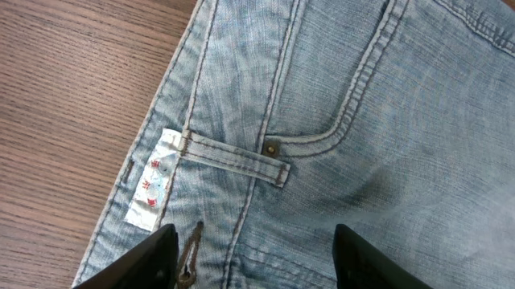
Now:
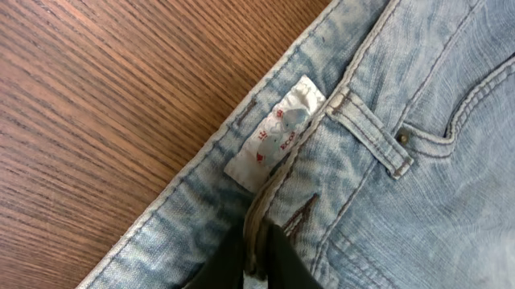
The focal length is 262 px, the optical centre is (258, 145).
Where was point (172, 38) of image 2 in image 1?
out of view
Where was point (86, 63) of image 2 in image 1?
out of view
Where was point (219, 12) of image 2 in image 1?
[22, 82]
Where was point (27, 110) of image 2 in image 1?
out of view
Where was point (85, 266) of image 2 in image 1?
out of view
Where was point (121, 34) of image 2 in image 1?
out of view
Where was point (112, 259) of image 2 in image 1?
out of view
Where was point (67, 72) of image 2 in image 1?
out of view
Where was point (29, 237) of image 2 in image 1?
out of view
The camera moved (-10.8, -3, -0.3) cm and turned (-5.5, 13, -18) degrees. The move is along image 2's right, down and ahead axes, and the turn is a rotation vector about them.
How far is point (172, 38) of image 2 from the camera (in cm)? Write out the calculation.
Match in image 1: out of view, so can't triangulate
Depth by eye ≈ 9.4 cm
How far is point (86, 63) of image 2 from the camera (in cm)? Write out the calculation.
Match in image 1: out of view, so can't triangulate
Depth by eye ≈ 8.6 cm
